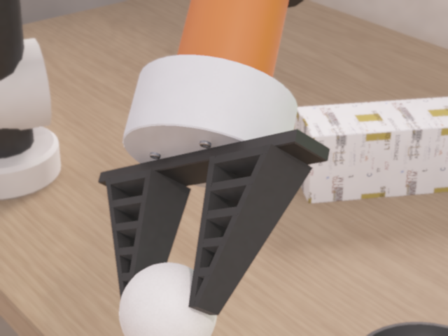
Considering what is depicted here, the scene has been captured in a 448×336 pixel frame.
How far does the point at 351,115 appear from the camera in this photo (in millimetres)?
864

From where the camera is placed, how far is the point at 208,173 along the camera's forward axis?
36.3 centimetres

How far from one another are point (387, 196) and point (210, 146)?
20.79 inches

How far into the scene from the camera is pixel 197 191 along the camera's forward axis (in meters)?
0.880

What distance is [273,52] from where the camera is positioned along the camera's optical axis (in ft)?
1.308

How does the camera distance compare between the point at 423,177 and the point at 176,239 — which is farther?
the point at 423,177

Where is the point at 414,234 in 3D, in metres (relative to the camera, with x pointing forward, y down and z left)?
(0.810, 0.060, -0.172)

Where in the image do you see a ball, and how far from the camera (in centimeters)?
(162, 304), 34.7 centimeters

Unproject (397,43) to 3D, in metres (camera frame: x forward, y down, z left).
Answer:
(1.242, -0.173, -0.241)

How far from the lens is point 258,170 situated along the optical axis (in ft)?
1.117

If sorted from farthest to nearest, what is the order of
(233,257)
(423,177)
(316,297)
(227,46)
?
(423,177) > (316,297) > (227,46) > (233,257)

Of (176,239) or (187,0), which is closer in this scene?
(176,239)

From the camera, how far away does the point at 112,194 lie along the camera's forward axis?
0.413 metres

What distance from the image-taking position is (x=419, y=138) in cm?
84.3

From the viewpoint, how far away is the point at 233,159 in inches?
13.93

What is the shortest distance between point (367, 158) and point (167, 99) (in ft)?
1.659

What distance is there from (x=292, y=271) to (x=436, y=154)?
0.200 m

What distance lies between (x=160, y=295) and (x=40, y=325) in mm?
375
